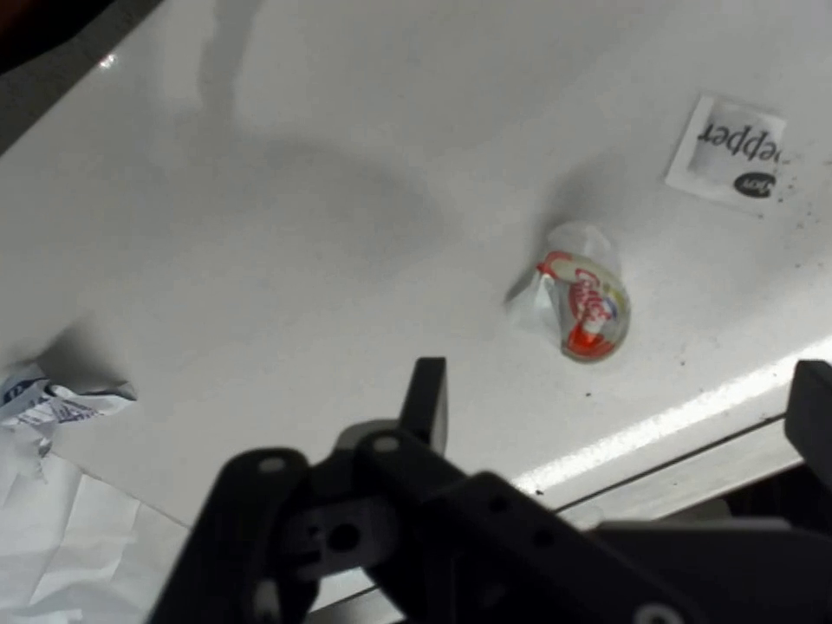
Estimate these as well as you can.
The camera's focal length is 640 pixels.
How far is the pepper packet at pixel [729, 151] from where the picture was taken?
0.175 metres
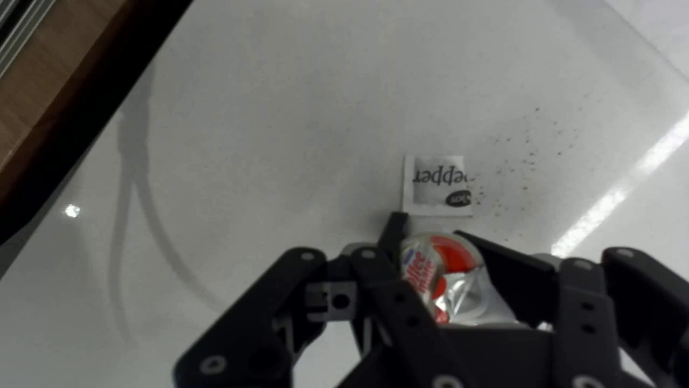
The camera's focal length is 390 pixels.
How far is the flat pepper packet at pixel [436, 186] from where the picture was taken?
0.167 metres
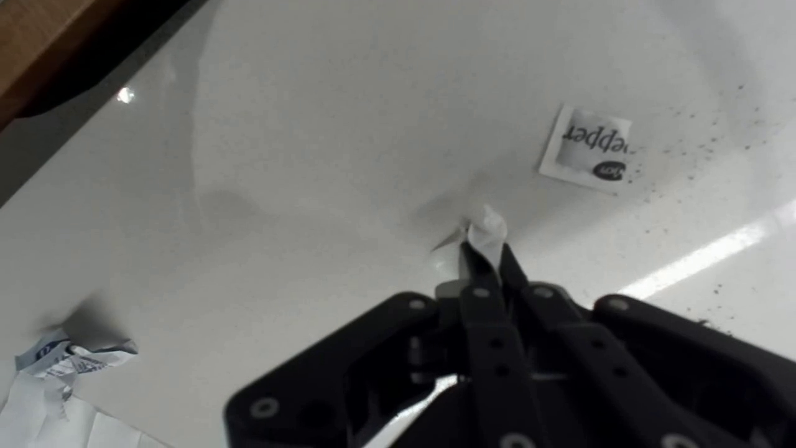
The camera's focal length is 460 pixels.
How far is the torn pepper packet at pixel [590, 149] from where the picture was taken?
0.163 metres
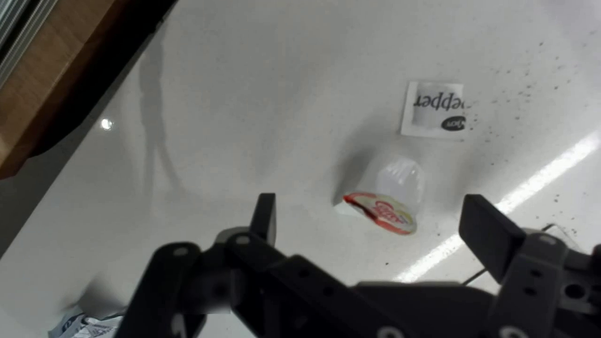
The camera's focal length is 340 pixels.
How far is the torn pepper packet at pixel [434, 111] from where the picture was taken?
0.162 metres
